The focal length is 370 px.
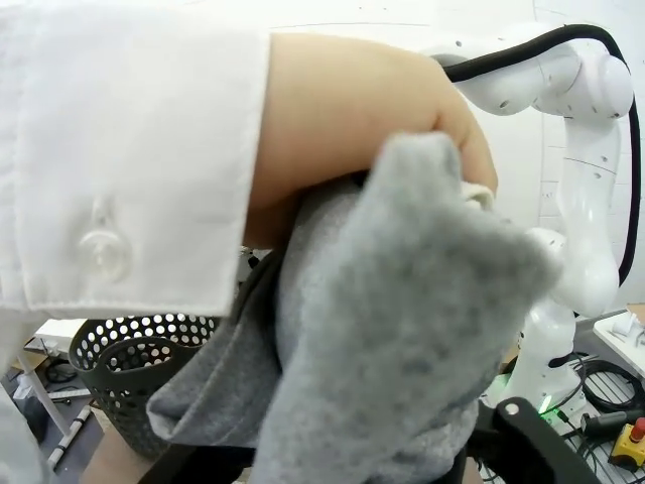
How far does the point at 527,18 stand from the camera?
1302 mm

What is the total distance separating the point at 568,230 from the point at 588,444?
1.479 feet

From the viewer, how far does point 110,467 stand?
412 mm

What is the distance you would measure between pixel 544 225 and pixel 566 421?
129.6 cm

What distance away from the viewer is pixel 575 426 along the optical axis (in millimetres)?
560

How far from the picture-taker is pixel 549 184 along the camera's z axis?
1.545 metres

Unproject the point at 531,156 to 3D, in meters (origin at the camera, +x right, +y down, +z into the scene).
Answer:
(1.001, -0.427, 1.498)

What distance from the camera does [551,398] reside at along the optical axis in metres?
0.580

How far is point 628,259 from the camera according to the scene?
508 mm

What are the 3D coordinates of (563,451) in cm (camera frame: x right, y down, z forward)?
(6.5, 5.5, 7.1)

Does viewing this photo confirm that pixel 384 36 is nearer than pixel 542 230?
No

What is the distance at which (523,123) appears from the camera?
145.0 centimetres

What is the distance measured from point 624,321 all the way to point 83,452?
90.00 inches

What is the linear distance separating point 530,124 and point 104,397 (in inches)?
71.91

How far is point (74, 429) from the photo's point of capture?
141.8cm

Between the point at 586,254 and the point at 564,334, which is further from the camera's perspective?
the point at 564,334

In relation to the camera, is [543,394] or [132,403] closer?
[132,403]
